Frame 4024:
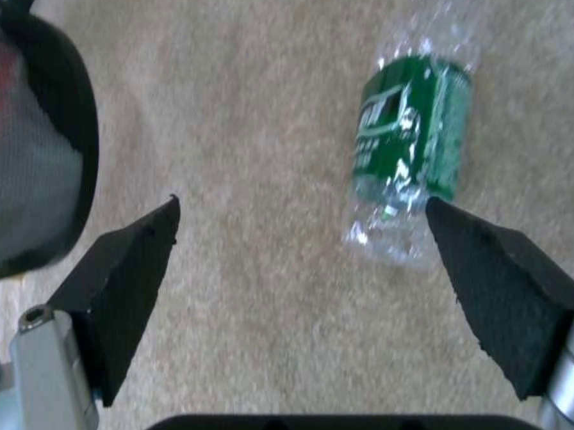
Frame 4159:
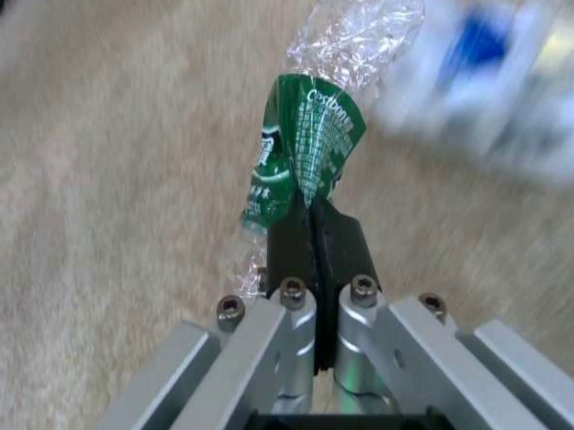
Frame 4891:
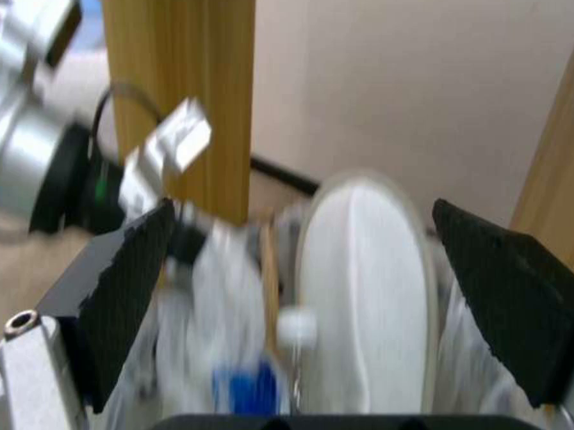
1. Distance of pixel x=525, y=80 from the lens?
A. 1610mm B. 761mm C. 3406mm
B
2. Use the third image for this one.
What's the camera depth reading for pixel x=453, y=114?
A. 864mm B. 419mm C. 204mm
A
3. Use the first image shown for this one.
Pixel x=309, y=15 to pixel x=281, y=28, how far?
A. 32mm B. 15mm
A
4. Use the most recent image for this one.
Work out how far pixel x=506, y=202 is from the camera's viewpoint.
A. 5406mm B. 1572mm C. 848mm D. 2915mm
C
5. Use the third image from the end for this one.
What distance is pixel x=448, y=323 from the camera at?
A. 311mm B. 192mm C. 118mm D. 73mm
B
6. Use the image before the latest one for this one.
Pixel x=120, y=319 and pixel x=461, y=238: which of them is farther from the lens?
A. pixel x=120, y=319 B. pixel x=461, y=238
A
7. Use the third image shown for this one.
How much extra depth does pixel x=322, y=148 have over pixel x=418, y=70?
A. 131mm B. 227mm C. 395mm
B
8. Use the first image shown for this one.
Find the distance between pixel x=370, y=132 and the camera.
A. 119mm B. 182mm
B
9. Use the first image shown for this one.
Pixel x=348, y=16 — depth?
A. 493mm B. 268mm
B
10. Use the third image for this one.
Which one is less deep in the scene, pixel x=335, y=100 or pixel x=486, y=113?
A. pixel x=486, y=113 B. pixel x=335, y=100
A
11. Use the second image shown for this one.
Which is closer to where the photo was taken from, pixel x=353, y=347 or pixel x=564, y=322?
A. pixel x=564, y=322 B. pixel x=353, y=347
B
